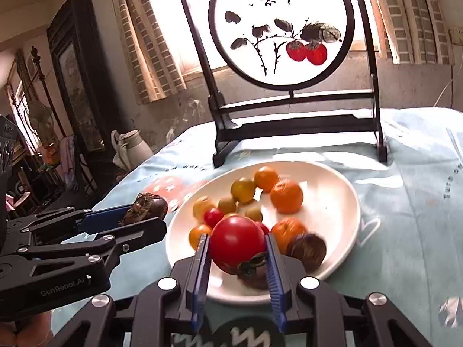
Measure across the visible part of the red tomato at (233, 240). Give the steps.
Actual size: about 2.5 cm
Endpoints: (219, 222), (249, 260)
Size in pixels = sqrt((249 - 219)^2 + (260 - 222)^2) = 48 px
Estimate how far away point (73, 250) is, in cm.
9.8
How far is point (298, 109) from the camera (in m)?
1.051
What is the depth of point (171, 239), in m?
0.291
